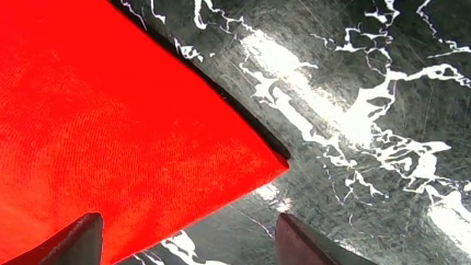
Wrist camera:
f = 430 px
How far does the red cloth located at (9, 108) sit to either side of the jaws?
About 3.8 inches left.
How far ahead of your fingertips is the red cloth located at (9, 108), counting only the way the gripper faces?
The red cloth located at (9, 108) is 3.6 inches ahead.
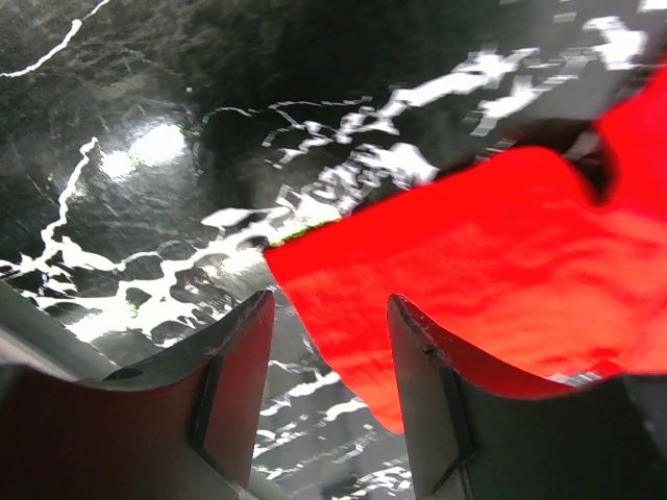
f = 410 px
How far does the red cloth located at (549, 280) sit to either side of the jaws?
About 4.2 inches right.
How far ahead of your fingertips is the red cloth, counting only the way the gripper faces?
The red cloth is 1.4 inches ahead.
